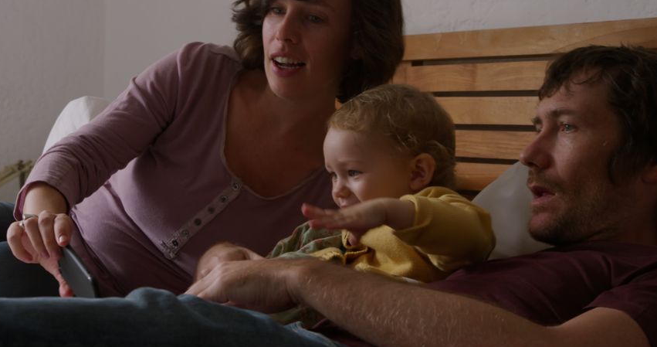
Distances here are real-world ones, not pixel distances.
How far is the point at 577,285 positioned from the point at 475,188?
103cm

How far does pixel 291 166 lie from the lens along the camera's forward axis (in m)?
1.71

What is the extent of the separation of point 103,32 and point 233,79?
222cm

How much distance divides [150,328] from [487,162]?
1458mm

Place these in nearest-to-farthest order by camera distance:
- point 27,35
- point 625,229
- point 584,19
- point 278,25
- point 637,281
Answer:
point 637,281 < point 625,229 < point 278,25 < point 584,19 < point 27,35

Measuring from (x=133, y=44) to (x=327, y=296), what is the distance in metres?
2.83

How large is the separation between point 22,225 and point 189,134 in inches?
18.4

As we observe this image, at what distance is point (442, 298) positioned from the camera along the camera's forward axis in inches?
38.7

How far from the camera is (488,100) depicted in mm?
2127

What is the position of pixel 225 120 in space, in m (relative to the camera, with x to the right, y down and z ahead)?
(-0.22, -0.11, 1.69)

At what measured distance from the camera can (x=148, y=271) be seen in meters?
1.62

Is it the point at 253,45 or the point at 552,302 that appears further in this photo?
the point at 253,45

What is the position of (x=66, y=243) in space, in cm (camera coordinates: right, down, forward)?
(-40, 11, 123)

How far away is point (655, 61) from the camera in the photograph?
1.33 metres

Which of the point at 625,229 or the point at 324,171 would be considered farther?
the point at 324,171

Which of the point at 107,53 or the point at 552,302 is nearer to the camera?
the point at 552,302

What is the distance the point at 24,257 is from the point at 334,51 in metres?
0.74

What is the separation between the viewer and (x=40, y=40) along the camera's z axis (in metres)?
3.54

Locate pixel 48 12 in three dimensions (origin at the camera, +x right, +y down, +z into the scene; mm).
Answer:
(-1250, -716, 3557)

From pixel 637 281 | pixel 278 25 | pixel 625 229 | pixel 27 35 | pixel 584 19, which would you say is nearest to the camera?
pixel 637 281

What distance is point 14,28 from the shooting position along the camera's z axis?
11.3ft

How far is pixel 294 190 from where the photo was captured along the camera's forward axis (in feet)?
5.52

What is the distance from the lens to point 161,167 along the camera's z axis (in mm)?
1692
